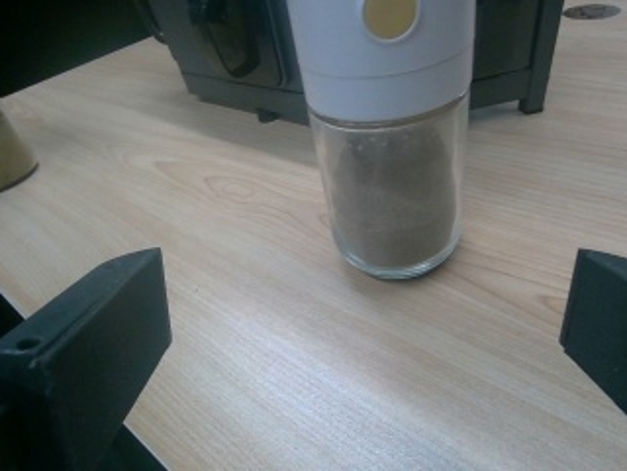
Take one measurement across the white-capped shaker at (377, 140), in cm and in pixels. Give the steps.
True size ~ 5.6 cm
Edges: (314, 140), (463, 140)
Apparent size = 463 - 314 = 149 px
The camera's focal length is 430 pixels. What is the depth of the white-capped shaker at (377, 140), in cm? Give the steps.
Distance = focal length * true size / apparent size = 430 * 5.6 / 149 = 16.2 cm
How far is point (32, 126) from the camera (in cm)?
43.2
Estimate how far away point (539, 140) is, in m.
0.270
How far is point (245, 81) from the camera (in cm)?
33.7
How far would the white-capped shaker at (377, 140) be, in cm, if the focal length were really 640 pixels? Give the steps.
Distance = focal length * true size / apparent size = 640 * 5.6 / 149 = 24.1 cm
